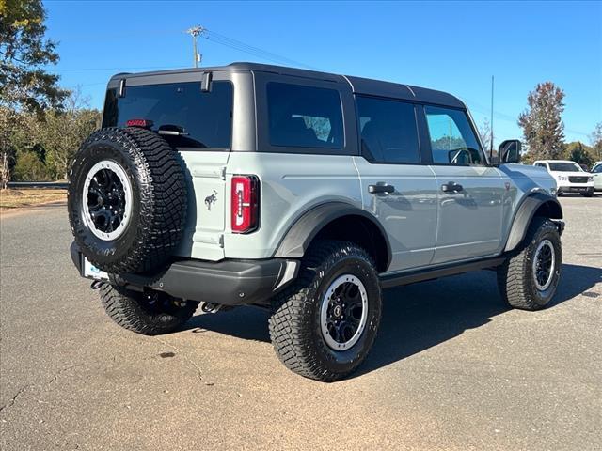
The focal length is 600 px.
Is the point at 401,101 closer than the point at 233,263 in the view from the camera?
No

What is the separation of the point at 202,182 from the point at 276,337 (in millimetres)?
1131

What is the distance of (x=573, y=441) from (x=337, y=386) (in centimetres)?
147

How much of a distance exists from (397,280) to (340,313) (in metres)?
0.80

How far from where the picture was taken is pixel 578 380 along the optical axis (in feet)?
13.8

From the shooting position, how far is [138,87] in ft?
15.1

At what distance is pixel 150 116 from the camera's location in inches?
177

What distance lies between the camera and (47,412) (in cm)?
360

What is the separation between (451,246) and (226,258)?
2315 mm

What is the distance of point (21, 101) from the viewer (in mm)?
24922

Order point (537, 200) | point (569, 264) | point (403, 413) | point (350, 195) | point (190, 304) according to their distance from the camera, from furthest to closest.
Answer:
point (569, 264)
point (537, 200)
point (190, 304)
point (350, 195)
point (403, 413)

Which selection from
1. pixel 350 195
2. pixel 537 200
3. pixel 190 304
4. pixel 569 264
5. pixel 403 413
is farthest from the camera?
pixel 569 264

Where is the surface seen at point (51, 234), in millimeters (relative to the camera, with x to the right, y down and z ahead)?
(-5325, 191, 12750)

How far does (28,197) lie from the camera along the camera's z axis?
2689 centimetres

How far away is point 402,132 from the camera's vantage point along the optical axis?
5016 millimetres

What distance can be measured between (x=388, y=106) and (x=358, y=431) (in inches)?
105

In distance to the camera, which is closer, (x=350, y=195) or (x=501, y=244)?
(x=350, y=195)

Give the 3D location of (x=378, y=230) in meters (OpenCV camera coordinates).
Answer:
(0.58, 0.04, 4.46)

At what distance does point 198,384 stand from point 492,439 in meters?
1.91

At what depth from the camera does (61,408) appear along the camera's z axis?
12.0 ft

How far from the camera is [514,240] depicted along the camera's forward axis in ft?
19.3

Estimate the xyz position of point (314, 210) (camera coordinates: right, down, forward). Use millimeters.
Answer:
(91, -97, 3973)

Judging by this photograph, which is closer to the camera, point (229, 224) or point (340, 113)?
point (229, 224)
